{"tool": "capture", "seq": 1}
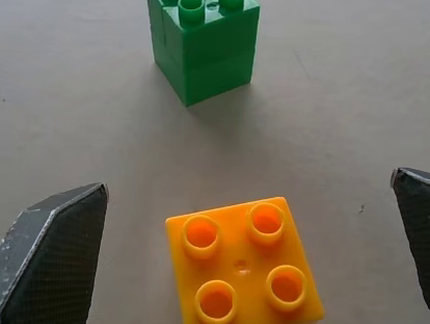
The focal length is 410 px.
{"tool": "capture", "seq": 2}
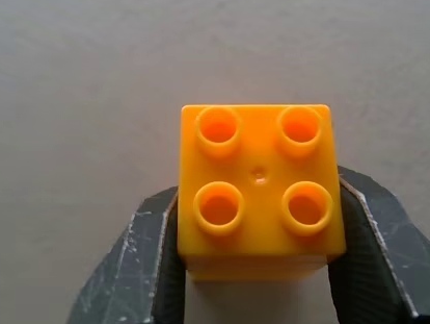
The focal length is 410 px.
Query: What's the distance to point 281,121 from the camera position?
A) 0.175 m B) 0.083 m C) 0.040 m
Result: B
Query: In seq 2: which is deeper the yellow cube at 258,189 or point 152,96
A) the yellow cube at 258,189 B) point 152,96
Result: B
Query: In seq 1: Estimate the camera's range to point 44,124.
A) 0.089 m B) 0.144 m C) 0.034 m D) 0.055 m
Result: B
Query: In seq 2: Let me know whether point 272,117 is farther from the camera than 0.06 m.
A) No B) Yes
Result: B
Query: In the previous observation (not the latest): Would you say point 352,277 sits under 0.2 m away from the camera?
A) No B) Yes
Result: B
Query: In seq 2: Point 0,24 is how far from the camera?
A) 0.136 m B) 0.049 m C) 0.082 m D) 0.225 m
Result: A
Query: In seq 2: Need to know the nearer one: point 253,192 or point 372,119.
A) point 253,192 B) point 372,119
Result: A
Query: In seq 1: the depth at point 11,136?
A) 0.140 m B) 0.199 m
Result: A
